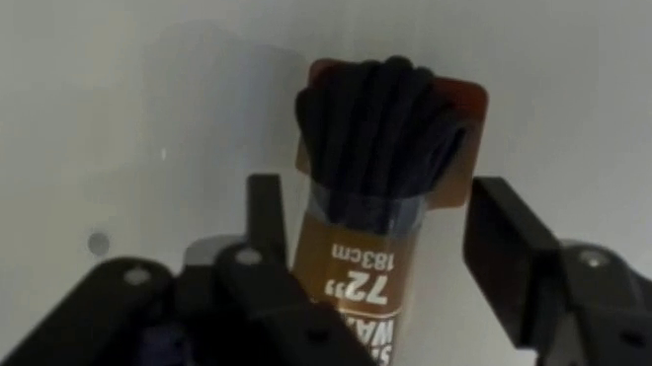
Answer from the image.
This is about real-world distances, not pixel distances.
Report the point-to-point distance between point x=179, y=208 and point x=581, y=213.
122 millimeters
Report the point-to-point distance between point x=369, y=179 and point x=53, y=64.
128 millimeters
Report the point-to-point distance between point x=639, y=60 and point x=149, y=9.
142 millimeters
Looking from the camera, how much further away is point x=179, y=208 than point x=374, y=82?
62 millimeters
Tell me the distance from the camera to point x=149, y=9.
226 millimeters
